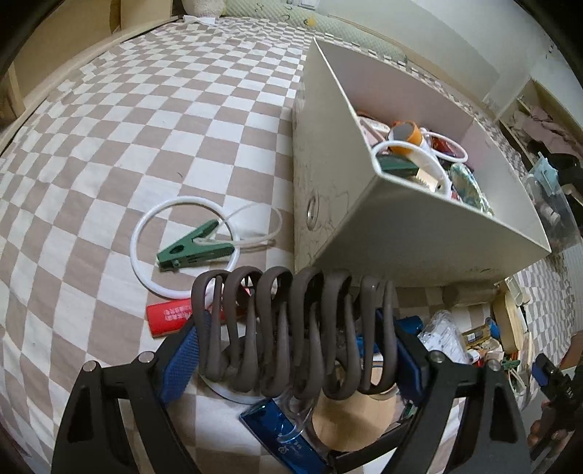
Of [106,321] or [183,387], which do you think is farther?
[106,321]

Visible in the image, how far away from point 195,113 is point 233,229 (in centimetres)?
17.6

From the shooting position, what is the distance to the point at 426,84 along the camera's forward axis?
0.211 meters

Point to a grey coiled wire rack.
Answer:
[276, 328]

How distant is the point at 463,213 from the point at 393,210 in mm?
38

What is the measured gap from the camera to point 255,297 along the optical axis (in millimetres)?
95

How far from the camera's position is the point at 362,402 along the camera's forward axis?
0.378 ft

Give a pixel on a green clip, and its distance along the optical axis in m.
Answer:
(192, 248), 0.135 m

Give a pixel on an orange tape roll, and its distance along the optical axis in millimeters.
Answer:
(406, 134), 192 millimeters

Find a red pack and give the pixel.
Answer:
(169, 315)

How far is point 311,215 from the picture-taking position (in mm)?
137

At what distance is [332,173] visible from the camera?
0.349 feet

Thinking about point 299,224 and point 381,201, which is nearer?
point 381,201

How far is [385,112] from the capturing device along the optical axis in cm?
26.6

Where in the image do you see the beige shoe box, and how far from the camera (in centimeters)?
(400, 237), 9.9 centimeters

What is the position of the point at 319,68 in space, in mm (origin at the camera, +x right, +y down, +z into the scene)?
(24, -145, 135)

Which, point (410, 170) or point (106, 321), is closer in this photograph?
point (106, 321)

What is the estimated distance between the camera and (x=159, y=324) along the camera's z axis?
109 millimetres

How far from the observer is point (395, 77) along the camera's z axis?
213 mm

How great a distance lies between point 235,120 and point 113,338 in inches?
9.88

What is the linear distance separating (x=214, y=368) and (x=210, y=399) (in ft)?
0.153

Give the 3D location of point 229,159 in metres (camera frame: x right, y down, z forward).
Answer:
(-0.057, -0.086, 0.196)

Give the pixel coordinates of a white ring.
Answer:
(145, 226)
